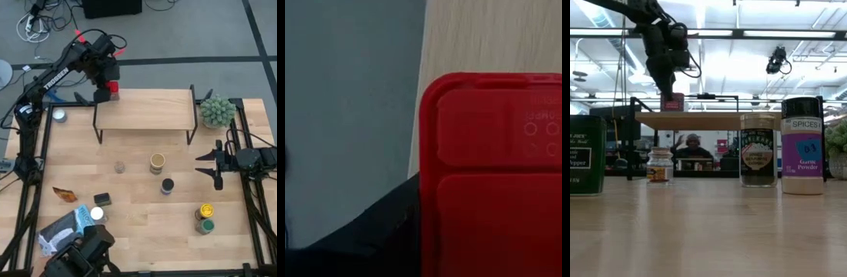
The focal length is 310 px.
What is the distance between the camera and the red tin located at (x=504, y=210)?
[a] 45mm
[b] 83mm

b

Which of point (x=502, y=130) and point (x=387, y=48) is at the front, depth-wise?
[a] point (x=387, y=48)
[b] point (x=502, y=130)

b

Range to point (x=343, y=31)?
[a] 4854mm
[b] 2413mm
[c] 1200mm
[d] 596mm

c

